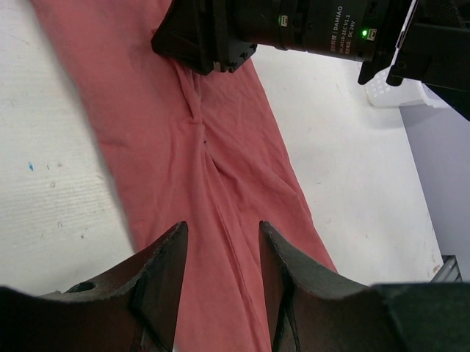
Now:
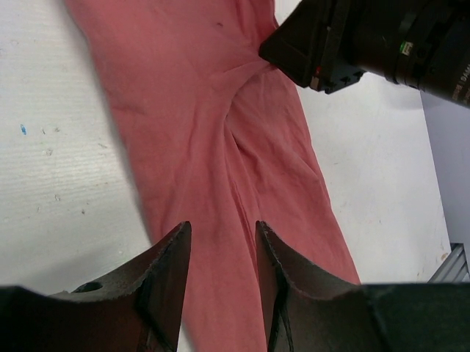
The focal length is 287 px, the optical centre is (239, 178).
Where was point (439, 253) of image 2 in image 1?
[430, 265]
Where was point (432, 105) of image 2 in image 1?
[413, 123]
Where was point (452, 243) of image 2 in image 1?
[444, 256]
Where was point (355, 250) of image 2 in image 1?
[343, 264]
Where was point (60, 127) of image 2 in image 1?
[62, 163]
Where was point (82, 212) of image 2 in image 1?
[81, 236]
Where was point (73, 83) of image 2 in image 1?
[73, 124]
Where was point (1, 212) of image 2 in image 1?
[11, 238]
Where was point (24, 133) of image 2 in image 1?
[31, 169]
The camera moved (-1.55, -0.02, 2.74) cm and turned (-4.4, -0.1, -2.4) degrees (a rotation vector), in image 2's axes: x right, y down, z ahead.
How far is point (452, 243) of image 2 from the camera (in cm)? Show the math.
In image 1: (444, 256)
Lens distortion: small
Corrected for the turn = (444, 256) rotated by (4.4, 0.1, 2.4) degrees = (438, 241)
Shift in x = 438 − 452 = -14 px
Pixels from centre = 438 − 239 = 199 px
Depth = (focal length × move right − pixels from centre × move ahead) / shift = (287 × (-1.55) − 199 × 2.74) / (-14) = (-444.85 − 545.26) / (-14) = -990.11 / (-14) = 70.7 cm
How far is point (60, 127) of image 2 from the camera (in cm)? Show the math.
In image 1: (62, 163)
Lens distortion: small
Corrected for the turn = (62, 163) rotated by (4.4, 0.1, 2.4) degrees = (63, 133)
Shift in y = 133 − 127 = 6 px, too small to triangulate
Depth ≈ 19.1 cm
